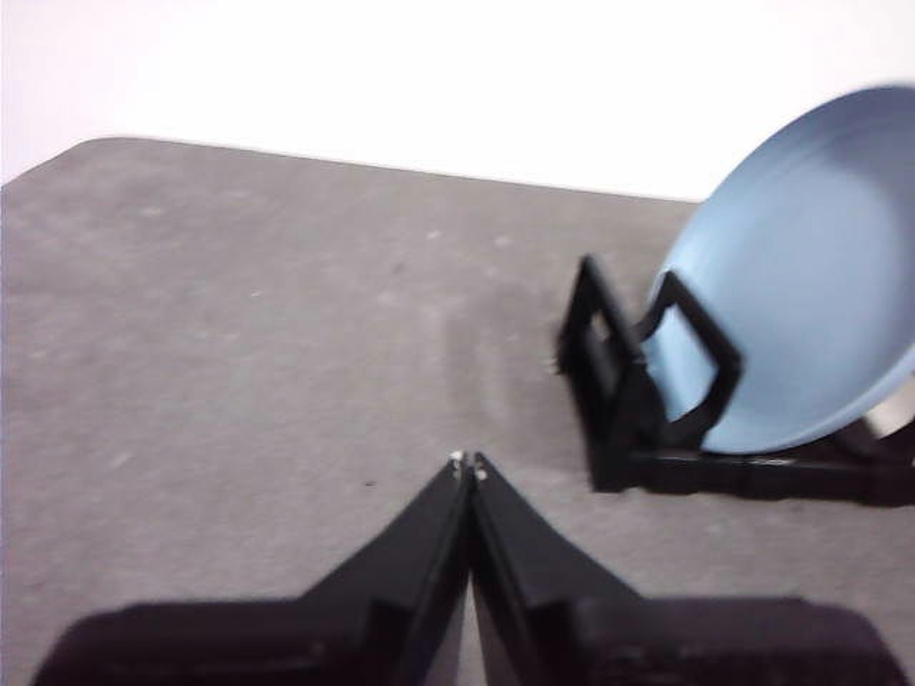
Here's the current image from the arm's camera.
Relative to the hand, does the blue plate at (801, 316) fall on the left or right?
[a] right
[b] left
a
Along the approach axis, how far is the blue plate at (801, 316) ahead of the jaws?
[a] 33.6 cm
[b] 21.6 cm
b
